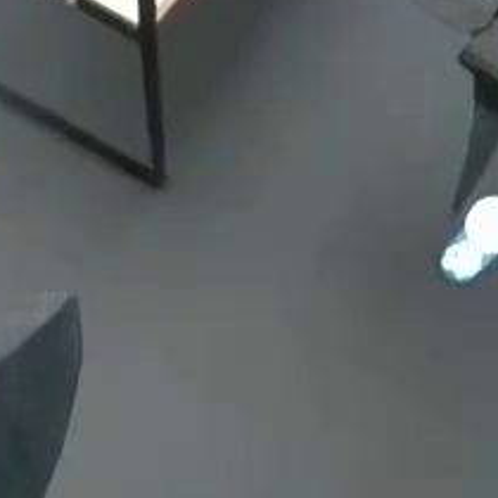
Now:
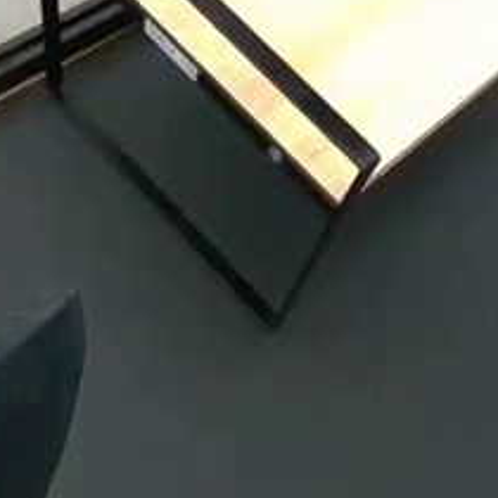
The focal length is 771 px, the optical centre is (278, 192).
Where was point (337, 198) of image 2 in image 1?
[134, 19]
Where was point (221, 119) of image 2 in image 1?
[57, 7]
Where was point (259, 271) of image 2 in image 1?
[131, 139]
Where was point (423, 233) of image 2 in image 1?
[284, 60]
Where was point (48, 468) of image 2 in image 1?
on the gripper
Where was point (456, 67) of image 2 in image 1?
out of view
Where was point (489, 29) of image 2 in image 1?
out of view
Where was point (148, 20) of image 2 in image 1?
out of view
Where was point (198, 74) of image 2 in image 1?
out of view
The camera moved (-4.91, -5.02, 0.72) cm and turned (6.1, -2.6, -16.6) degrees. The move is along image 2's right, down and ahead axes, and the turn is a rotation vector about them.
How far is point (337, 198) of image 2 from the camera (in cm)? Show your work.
In image 1: (134, 19)
Lens distortion: small
Corrected for the turn = (134, 19) rotated by (-6.1, 2.6, 16.6) degrees = (214, 75)
Parallax in x = 214 − 337 = -123 px
Pixels from centre = 214 − 278 = -64 px
Depth = (focal length × move right − pixels from centre × move ahead) / parallax = (771 × (-4.91) − (-64) × 0.72) / (-123) = (-3785.61 − (-46.08)) / (-123) = -3739.53 / (-123) = 30.4 cm
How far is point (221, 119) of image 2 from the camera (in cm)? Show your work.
In image 1: (57, 7)
Lens distortion: small
Corrected for the turn = (57, 7) rotated by (-6.1, 2.6, 16.6) degrees = (147, 44)
Parallax in y = 44 − 119 = -75 px
Pixels from centre = 44 − 192 = -148 px
Depth = (focal length × move down − pixels from centre × move ahead) / parallax = (771 × (-5.02) − (-148) × 0.72) / (-75) = (-3870.42 − (-106.56)) / (-75) = -3763.86 / (-75) = 50.2 cm
